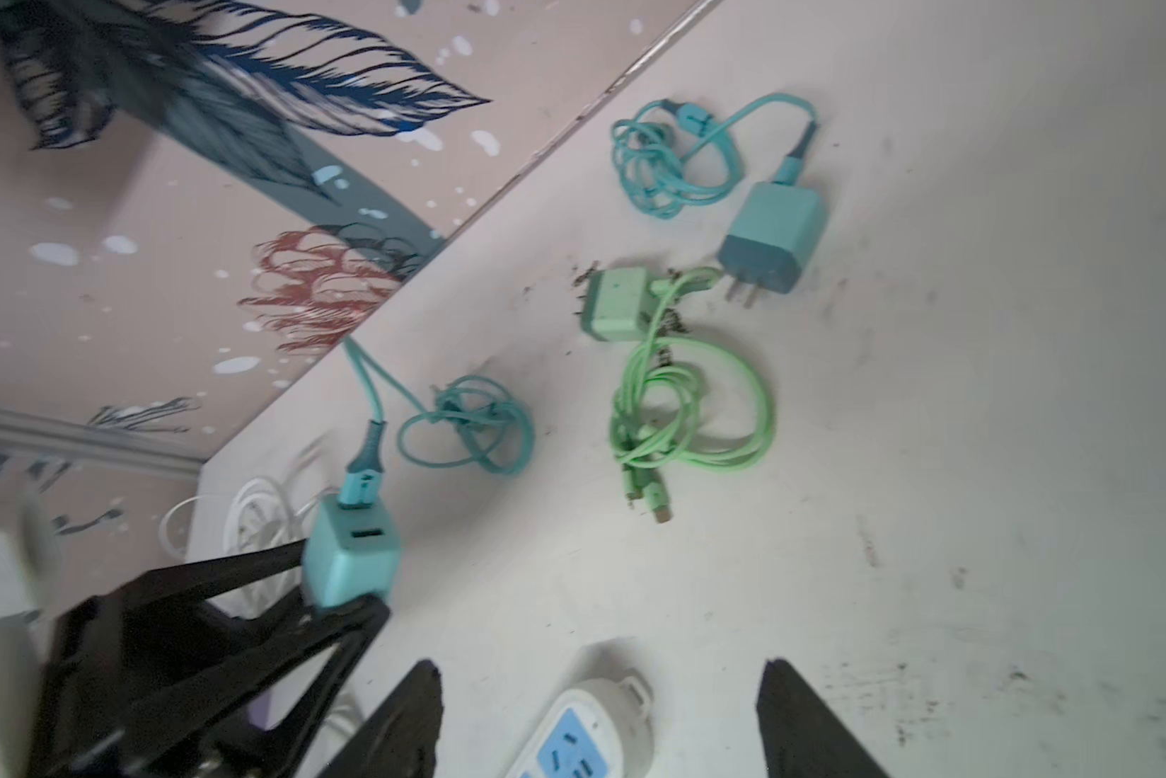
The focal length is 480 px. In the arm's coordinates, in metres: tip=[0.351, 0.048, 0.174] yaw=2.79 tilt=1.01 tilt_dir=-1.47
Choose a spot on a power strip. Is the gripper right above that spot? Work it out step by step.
Power strip: pixel (578, 769)
Where the gripper would land: (802, 646)
Gap right in the image ≈ -0.109 m
Gap up in the image ≈ -0.052 m
Image right, in the arm's axes = (cos(yaw), sin(yaw)) = (cos(2.79), sin(2.79)) = (-0.939, 0.344)
Image up, in the arm's axes = (-sin(yaw), cos(yaw)) = (-0.344, -0.939)
Move = gap right × image right + gap up × image up = -0.109 × (-0.939, 0.344) + (-0.052) × (-0.344, -0.939) = (0.120, 0.011) m
Target = tip + move = (0.351, 0.048) + (0.120, 0.011) = (0.471, 0.059) m
Length of the move = √(0.120² + 0.011²) = 0.121 m
Lined up (within 0.02 m)? 0.121 ≥ 0.02, so no
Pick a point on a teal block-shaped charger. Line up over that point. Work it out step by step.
Teal block-shaped charger: pixel (351, 554)
Where the gripper would land: (802, 646)
Gap right in the image ≈ -0.127 m
Gap up in the image ≈ 0.035 m
Image right, in the arm's axes = (cos(yaw), sin(yaw)) = (cos(2.79), sin(2.79)) = (-0.939, 0.344)
Image up, in the arm's axes = (-sin(yaw), cos(yaw)) = (-0.344, -0.939)
Move = gap right × image right + gap up × image up = -0.127 × (-0.939, 0.344) + 0.035 × (-0.344, -0.939) = (0.107, -0.077) m
Target = tip + move = (0.351, 0.048) + (0.107, -0.077) = (0.458, -0.029) m
Length of the move = √(0.107² + (-0.077)²) = 0.132 m
Lined up before moving (within 0.02 m)? 0.132 ≥ 0.02, so no
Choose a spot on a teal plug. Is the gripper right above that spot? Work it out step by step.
Teal plug: pixel (776, 230)
Where the gripper would land: (802, 646)
Gap right in the image ≈ 0.026 m (as if seen from straight overhead; perspective puts the point's pixel left of the landing spot)
Gap up in the image ≈ 0.187 m
Image right, in the arm's axes = (cos(yaw), sin(yaw)) = (cos(2.79), sin(2.79)) = (-0.939, 0.344)
Image up, in the arm's axes = (-sin(yaw), cos(yaw)) = (-0.344, -0.939)
Move = gap right × image right + gap up × image up = 0.026 × (-0.939, 0.344) + 0.187 × (-0.344, -0.939) = (-0.089, -0.167) m
Target = tip + move = (0.351, 0.048) + (-0.089, -0.167) = (0.262, -0.119) m
Length of the move = √((-0.089)² + (-0.167)²) = 0.189 m
Lined up (within 0.02 m)? 0.189 ≥ 0.02, so no
